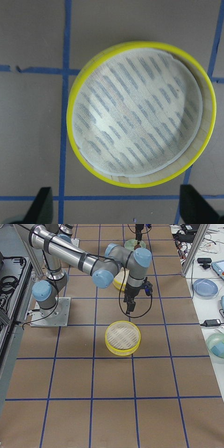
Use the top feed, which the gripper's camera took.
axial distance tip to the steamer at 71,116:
14.2 cm.
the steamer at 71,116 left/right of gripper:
Left.
